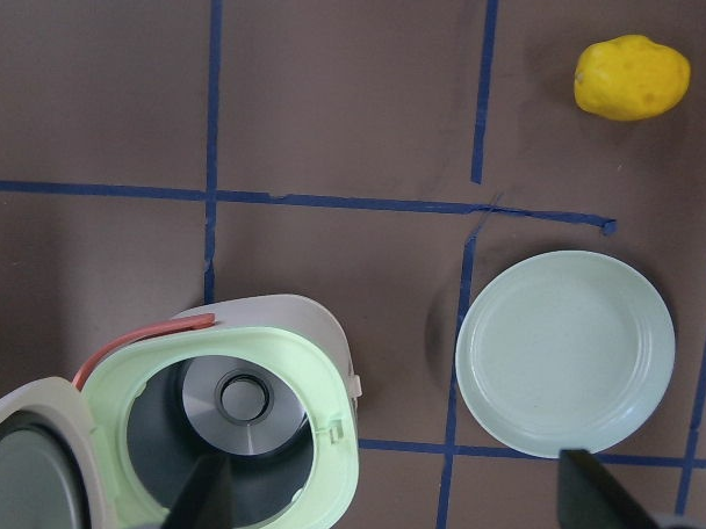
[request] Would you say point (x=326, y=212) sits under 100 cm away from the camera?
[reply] yes
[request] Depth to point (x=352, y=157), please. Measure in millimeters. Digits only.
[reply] 492
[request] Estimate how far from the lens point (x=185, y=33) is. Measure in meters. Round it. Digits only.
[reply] 0.48
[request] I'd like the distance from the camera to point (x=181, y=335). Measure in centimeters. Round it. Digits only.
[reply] 36
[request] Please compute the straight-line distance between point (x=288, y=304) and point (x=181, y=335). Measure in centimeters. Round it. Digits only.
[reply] 11
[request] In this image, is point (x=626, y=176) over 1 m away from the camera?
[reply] no
